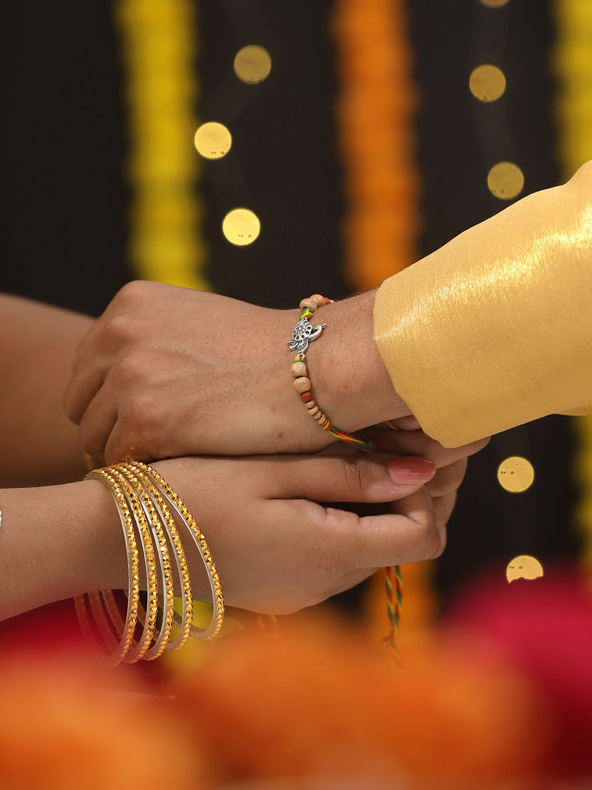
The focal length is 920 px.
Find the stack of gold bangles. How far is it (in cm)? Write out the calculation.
Pixel: (161, 574)
Edges: (148, 660), (149, 467)
Size in pixels = sqrt((149 - 148)^2 + (660 - 467)^2) = 193 px
True size ≈ 6.7 cm
Distance from the camera = focal length * true size / size in pixels = 920 * 6.7 / 193 = 31.9 cm
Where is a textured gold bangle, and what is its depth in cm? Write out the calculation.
Pixel: (131, 574)
Edges: (115, 480), (115, 665)
Size in pixels = 665 - 480 = 185 px
True size ≈ 6.3 cm
Distance from the camera = focal length * true size / size in pixels = 920 * 6.3 / 185 = 31.3 cm
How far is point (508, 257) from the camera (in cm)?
29.8
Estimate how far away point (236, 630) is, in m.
0.479
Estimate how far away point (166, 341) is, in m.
0.351
